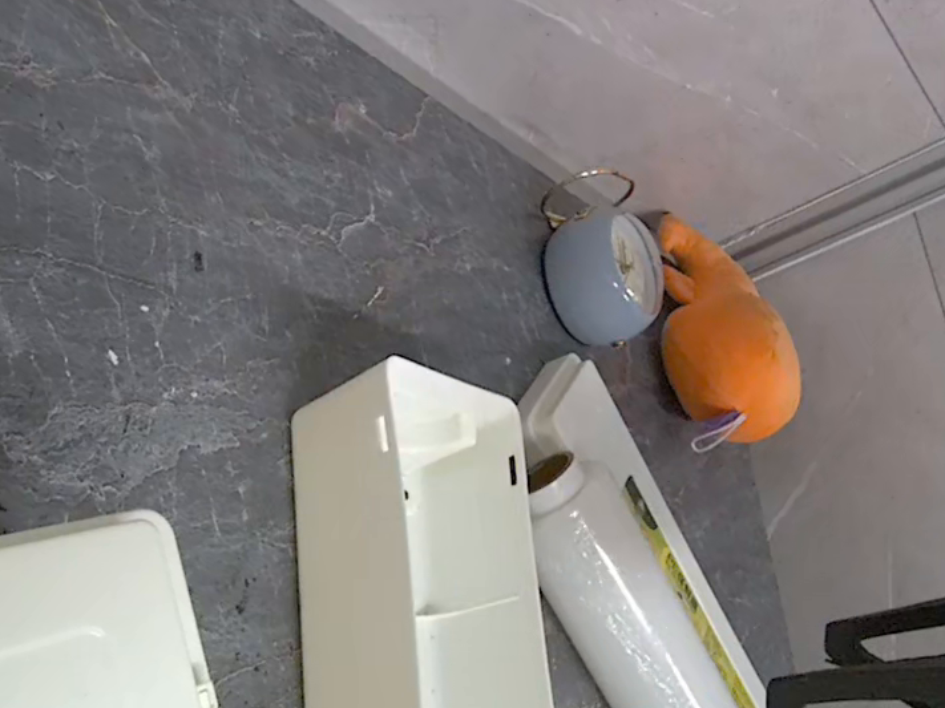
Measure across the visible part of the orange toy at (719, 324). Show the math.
Physical size ≈ 8.7 cm
Edges: (662, 348), (769, 304)
Size in the image = √((769 - 662)² + (348 - 304)²) = 116 px
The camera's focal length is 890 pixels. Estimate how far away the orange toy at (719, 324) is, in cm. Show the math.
Distance = focal length · physical size / size in the image = 890 · 8.7 / 116 = 66.7 cm
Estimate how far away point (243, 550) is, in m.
0.358
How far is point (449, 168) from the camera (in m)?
0.558
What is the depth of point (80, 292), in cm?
33.5
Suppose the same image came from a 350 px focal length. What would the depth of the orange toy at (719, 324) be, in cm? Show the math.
Distance = focal length · physical size / size in the image = 350 · 8.7 / 116 = 26.2 cm
